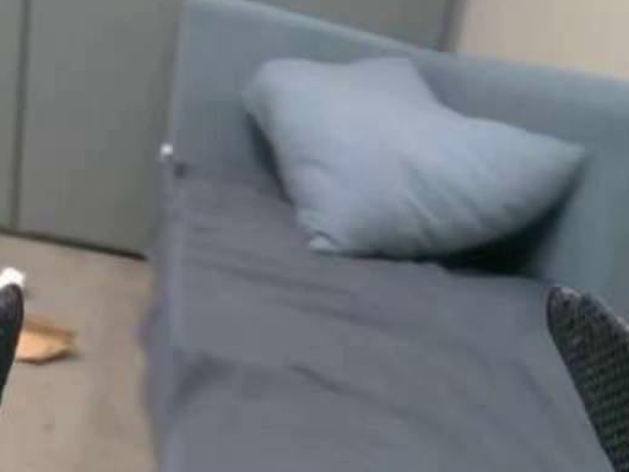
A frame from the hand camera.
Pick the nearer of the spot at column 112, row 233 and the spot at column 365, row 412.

the spot at column 365, row 412

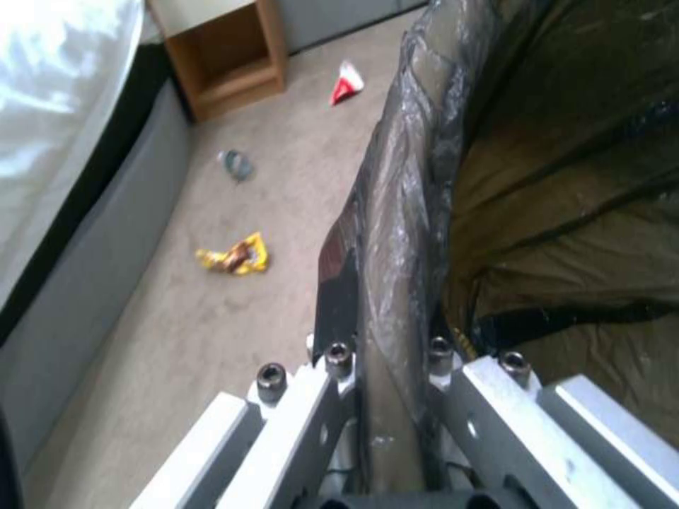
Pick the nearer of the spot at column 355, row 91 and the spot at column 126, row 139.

the spot at column 126, row 139

